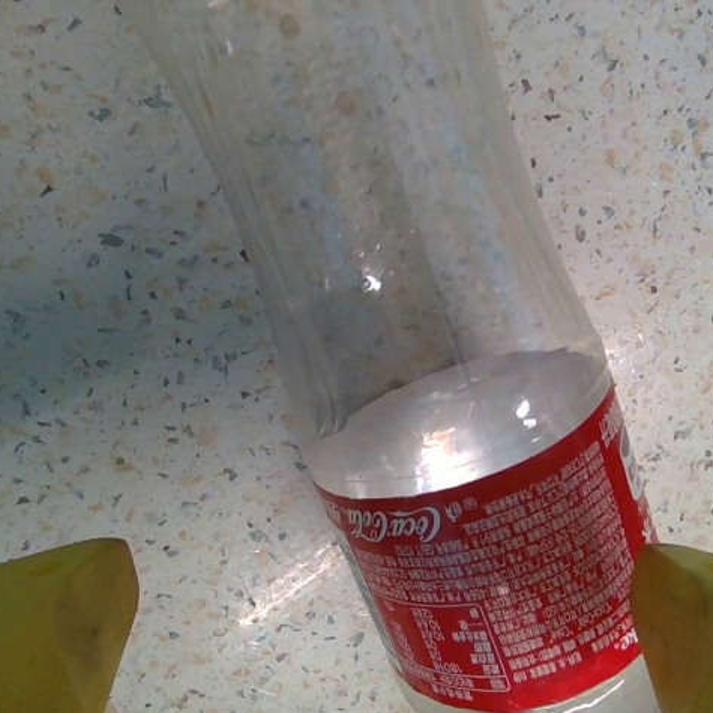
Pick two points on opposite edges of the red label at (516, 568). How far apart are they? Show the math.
Real size ≈ 5.5 cm
Edge pixels: (372, 617), (650, 524)
Size in pixels = sqrt((650 - 372)^2 + (617 - 524)^2) = 293 px
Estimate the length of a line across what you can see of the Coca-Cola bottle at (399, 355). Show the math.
Real size ≈ 7.8 cm
Edge pixels: (292, 398), (573, 287)
Size in pixels = sqrt((573 - 292)^2 + (398 - 287)^2) = 302 px
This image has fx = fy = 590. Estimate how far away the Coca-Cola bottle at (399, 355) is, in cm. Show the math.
Depth = focal length * real size / size in pixels = 590 * 7.8 / 302 = 15.2 cm
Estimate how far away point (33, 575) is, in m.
0.076
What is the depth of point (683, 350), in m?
0.165
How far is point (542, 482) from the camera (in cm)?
9.1
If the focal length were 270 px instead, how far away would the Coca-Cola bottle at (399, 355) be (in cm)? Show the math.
Depth = focal length * real size / size in pixels = 270 * 7.8 / 302 = 7.0 cm
